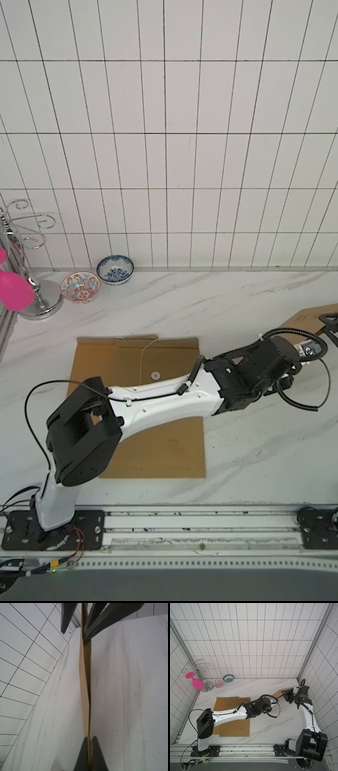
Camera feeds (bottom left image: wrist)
The spot at pixel (28, 692) vs the spot at pixel (13, 670): how much deeper into the scene is the first in meters? Digits only. -> 0.065
The spot at pixel (27, 640) vs the spot at pixel (132, 720): how much deeper into the scene is the first in meters? Digits only. -> 0.194
The spot at pixel (25, 700) vs the spot at pixel (67, 676): how much deeper into the scene is the first in meters? Digits only. -> 0.066
